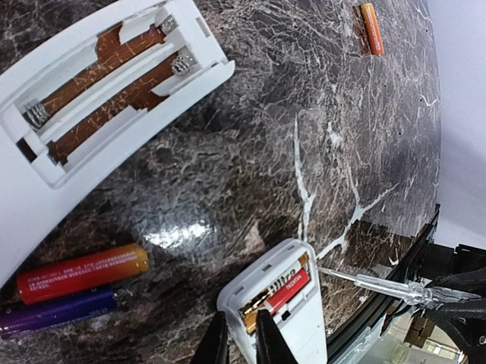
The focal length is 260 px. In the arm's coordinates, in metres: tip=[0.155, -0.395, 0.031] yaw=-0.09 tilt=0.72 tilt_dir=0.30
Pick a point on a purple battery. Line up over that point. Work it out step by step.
Purple battery: pixel (42, 316)
Spot straight below the gripper: (234, 314)
Offset right in the picture ≈ -0.068 m
Offset up in the picture ≈ 0.020 m
Picture right, in the arm's axes = (cos(yaw), sin(yaw)) = (cos(-0.09), sin(-0.09)) = (0.996, -0.090)
Picture up, in the arm's axes = (-sin(yaw), cos(yaw)) = (0.090, 0.996)
Move = offset right · picture right + offset up · picture up = -0.068 · (0.996, -0.090) + 0.020 · (0.090, 0.996) = (-0.066, 0.026) m
Goal = tip + move = (0.155, -0.395) + (-0.066, 0.026) = (0.089, -0.369) m
Distance to move = √((-0.066)² + 0.026²) = 0.071 m
Lined up already (within 0.02 m)? 0.071 ≥ 0.02, so no
